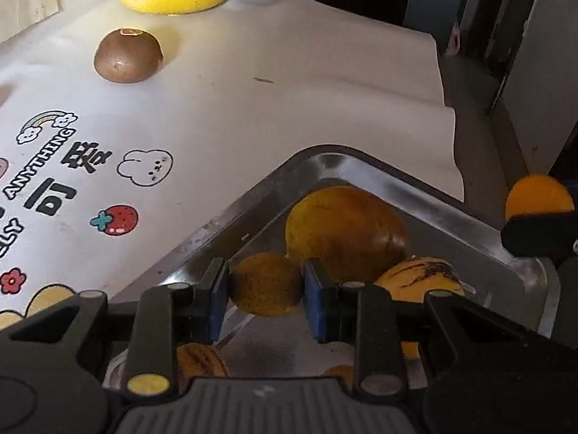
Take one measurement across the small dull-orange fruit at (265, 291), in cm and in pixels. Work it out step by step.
Real size ≈ 2.5 cm
Endpoints: (263, 316), (269, 251)
Apparent size = √((269 − 263)² + (316 − 251)²) = 65 px
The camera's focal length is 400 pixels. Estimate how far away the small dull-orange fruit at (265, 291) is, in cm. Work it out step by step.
Depth = focal length × real size ÷ apparent size = 400 × 2.5 ÷ 65 = 15.4 cm
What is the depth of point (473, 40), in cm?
215.0
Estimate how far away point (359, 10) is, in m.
1.169
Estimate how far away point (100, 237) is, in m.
0.230
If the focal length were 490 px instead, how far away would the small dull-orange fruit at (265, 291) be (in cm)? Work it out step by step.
Depth = focal length × real size ÷ apparent size = 490 × 2.5 ÷ 65 = 18.8 cm
